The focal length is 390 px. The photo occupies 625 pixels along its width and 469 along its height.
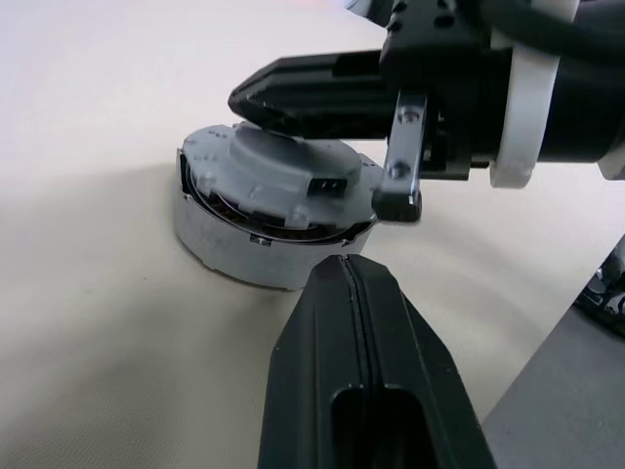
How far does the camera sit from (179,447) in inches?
4.31

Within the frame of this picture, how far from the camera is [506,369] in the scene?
169mm

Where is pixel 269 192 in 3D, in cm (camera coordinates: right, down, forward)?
(-1.7, -1.6, 14.8)

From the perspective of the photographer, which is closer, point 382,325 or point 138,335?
point 382,325

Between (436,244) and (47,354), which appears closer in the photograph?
(47,354)

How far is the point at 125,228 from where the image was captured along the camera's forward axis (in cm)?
16.7

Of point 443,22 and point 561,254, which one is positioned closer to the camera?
point 443,22

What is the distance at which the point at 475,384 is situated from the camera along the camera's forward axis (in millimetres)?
159

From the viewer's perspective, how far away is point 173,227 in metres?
0.17

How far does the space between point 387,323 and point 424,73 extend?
0.07 m

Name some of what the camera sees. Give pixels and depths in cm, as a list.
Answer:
- motor housing [220,239]: 14.8 cm
- lid [278,171]: 14.7 cm

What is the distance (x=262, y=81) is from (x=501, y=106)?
87mm

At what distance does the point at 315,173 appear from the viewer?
14.9cm

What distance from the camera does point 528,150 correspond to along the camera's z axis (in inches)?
4.20

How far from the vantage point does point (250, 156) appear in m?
0.15

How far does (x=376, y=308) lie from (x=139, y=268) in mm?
118

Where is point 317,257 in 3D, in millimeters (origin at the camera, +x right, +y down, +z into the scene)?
(2, 9, 149)
